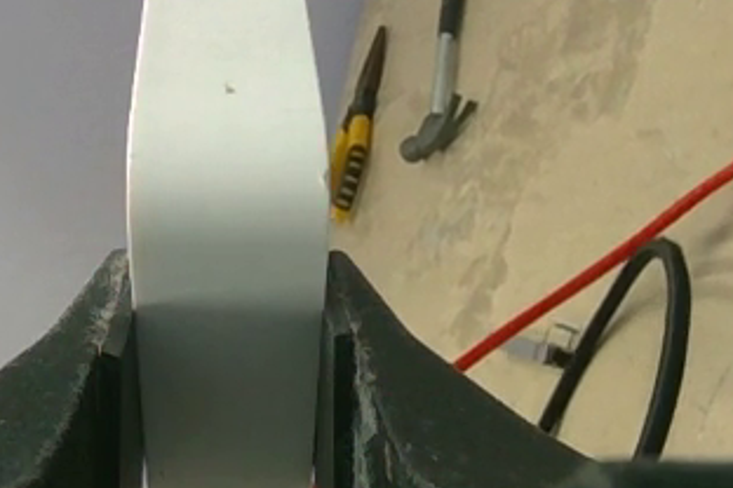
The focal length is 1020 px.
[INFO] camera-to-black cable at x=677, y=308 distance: 0.39m.
